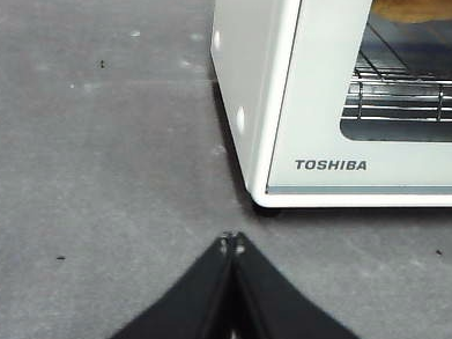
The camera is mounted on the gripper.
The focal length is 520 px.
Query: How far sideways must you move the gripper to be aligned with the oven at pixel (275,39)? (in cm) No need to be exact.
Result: Right: 2 cm.
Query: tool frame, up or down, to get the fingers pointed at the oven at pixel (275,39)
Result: Up.
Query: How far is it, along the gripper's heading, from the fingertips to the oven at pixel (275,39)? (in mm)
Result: About 137 mm.
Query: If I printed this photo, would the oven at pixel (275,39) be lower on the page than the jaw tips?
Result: No.
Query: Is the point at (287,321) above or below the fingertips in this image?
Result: Below.
